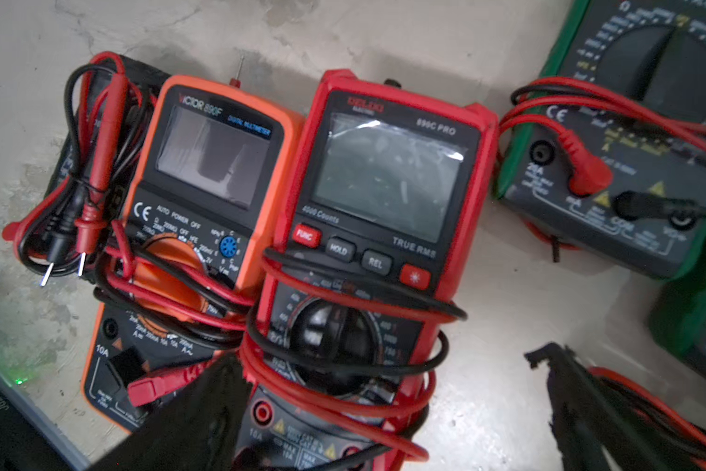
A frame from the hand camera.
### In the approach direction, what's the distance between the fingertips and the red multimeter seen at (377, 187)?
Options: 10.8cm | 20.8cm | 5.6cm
5.6cm

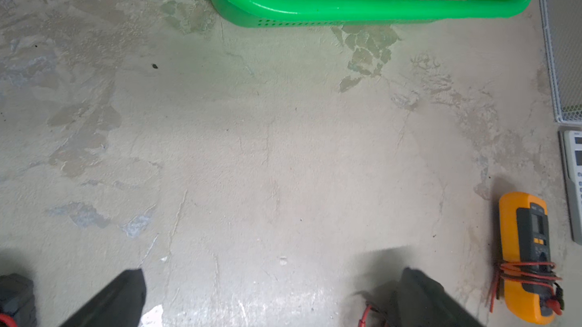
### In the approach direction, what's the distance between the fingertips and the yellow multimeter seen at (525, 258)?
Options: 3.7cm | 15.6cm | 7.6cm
15.6cm

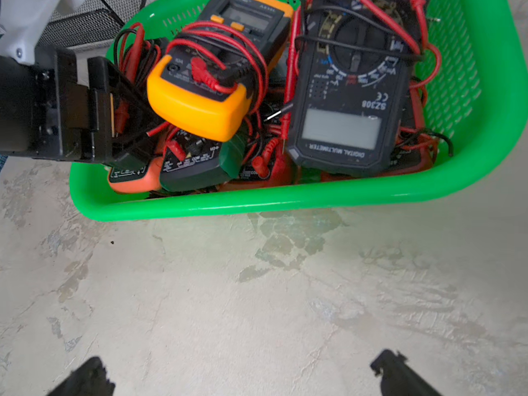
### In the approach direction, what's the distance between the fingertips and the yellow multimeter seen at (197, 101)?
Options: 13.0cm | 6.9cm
13.0cm

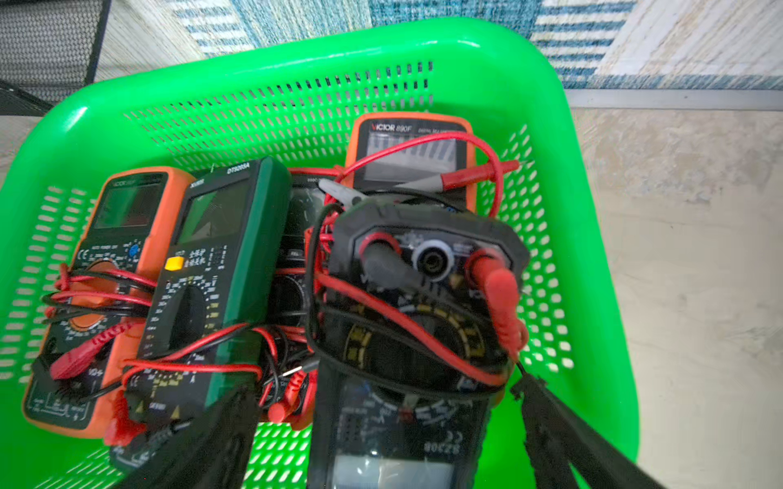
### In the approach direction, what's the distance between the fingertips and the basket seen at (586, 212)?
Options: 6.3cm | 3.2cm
6.3cm

